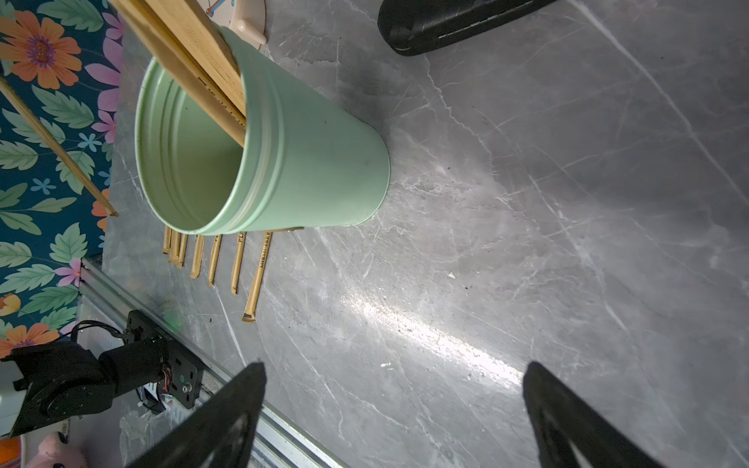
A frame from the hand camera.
Q1. For the fingers to point straight at the container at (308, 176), how much horizontal and vertical travel is needed? Round it.
A1. Move the gripper 5 centimeters to the left and 4 centimeters up.

Q2. how far ahead of the gripper tips is the container along its axis
Round it.
A2. Looks like 9 centimeters.

